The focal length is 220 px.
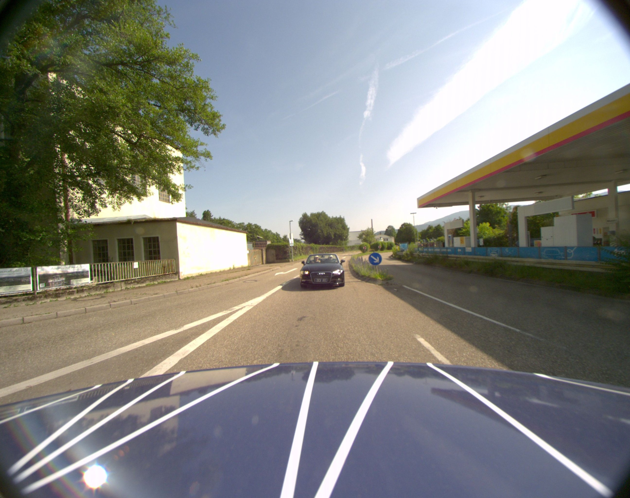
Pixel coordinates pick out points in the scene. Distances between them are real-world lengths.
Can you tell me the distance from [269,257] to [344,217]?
4561cm

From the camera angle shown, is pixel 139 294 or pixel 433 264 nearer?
pixel 139 294

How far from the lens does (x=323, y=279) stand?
339 inches

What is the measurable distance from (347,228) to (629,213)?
58.0 metres

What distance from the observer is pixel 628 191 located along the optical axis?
45.2 ft

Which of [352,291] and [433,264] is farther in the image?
[433,264]

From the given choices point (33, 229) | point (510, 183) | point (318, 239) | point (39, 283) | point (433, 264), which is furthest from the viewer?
point (318, 239)

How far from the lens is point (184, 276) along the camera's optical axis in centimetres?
1283

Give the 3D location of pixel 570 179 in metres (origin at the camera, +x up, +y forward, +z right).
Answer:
(4.10, 12.65, 14.56)

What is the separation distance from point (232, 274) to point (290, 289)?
24.1 ft

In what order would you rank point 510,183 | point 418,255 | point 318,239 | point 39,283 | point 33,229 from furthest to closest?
1. point 318,239
2. point 418,255
3. point 510,183
4. point 33,229
5. point 39,283

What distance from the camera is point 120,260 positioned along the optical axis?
12.9 meters

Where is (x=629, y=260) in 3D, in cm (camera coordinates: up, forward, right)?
(-22, 568, 803)

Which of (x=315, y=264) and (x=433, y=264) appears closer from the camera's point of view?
(x=315, y=264)

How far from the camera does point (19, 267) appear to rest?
7492mm

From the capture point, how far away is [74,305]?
7001 mm

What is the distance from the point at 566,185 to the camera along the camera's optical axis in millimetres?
13847

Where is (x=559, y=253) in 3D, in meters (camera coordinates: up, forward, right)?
(-0.10, 8.51, 9.36)

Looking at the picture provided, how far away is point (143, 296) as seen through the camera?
27.2 feet

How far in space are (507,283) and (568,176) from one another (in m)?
8.45

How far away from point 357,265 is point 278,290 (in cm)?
587

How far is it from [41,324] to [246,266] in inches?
638

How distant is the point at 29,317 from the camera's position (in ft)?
19.0
